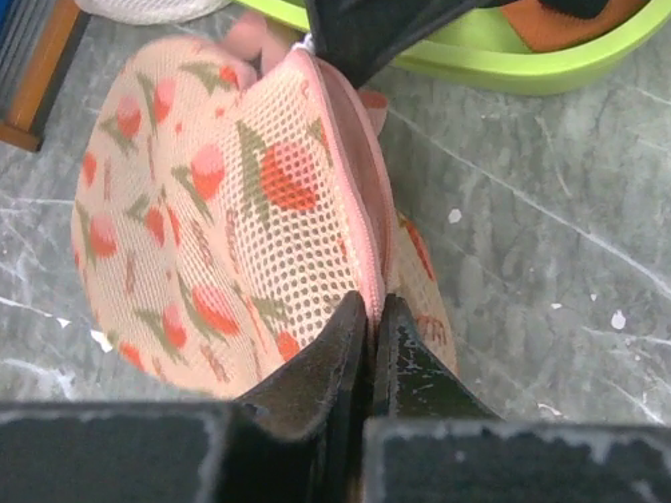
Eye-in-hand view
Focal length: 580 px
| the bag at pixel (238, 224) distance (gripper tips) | 6.7 cm |
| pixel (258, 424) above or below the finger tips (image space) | below |
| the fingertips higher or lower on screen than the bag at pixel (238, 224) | lower |
